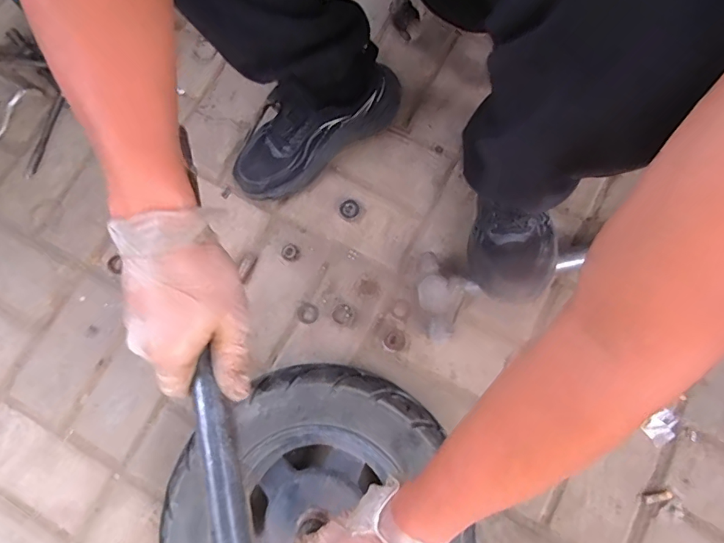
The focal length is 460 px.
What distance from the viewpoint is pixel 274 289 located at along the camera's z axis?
64.4 cm

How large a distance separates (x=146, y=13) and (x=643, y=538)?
73.3 centimetres

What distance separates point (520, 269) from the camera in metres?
0.568

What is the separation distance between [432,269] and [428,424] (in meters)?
0.193

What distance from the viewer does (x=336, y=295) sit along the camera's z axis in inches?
25.28

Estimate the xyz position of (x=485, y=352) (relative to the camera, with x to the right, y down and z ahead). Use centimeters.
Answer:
(16.6, 10.9, 62.4)

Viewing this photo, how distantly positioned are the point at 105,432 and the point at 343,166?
487 millimetres

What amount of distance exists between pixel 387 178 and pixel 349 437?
0.361m

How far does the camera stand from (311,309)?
640mm

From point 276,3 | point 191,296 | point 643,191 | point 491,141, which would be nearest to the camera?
point 643,191

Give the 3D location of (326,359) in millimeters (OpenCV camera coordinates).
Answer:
(-47, 116, 616)

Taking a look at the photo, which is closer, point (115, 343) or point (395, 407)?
point (395, 407)

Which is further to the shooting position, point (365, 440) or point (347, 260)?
point (347, 260)

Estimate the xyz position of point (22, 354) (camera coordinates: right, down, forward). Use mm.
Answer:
(-462, 114, 632)

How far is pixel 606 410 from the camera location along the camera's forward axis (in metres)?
0.251

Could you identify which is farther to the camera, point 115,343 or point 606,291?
point 115,343

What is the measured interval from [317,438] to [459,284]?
0.261m

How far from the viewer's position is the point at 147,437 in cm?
60.6

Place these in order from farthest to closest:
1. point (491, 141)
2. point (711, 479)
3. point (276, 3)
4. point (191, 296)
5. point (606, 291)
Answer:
point (711, 479), point (276, 3), point (491, 141), point (191, 296), point (606, 291)

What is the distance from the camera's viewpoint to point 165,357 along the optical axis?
0.923 feet

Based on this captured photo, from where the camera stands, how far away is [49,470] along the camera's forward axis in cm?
60.0

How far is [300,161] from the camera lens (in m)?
0.633

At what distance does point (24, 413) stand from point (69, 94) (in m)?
0.541
